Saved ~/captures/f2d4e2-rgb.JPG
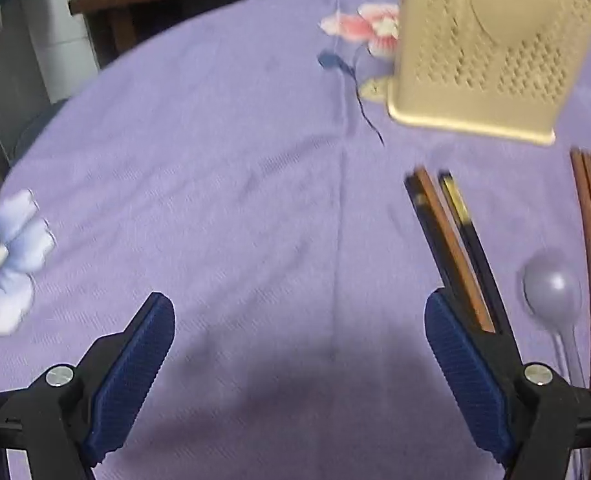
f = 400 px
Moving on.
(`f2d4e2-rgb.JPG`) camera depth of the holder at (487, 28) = 19 centimetres.
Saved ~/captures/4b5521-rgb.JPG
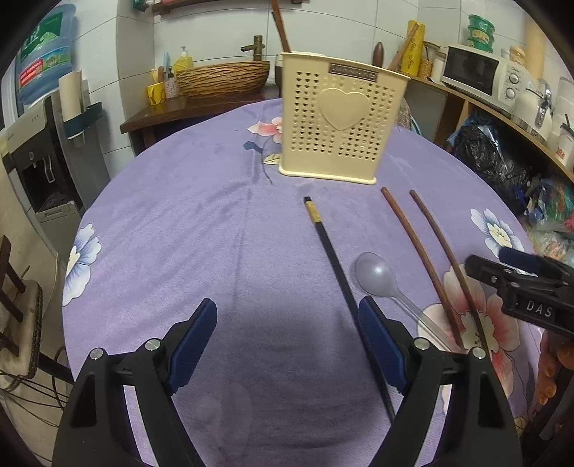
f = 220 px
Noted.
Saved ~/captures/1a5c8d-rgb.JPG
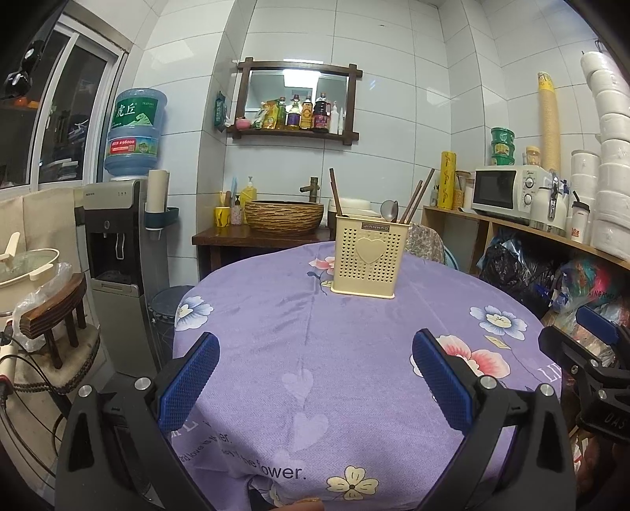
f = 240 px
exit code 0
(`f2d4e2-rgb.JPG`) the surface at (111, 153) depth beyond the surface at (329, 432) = 11 centimetres.
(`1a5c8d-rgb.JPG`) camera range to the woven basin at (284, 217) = 100 centimetres.
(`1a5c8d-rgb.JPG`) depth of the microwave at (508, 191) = 81 centimetres.
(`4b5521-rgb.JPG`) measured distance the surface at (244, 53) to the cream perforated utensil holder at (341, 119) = 102 centimetres.
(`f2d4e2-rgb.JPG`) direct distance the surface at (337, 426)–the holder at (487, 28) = 23 centimetres.
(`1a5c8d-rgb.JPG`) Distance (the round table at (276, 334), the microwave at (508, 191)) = 114 centimetres.
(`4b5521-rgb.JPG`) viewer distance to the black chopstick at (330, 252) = 19 centimetres.
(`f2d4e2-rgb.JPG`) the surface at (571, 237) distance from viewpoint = 19 centimetres.
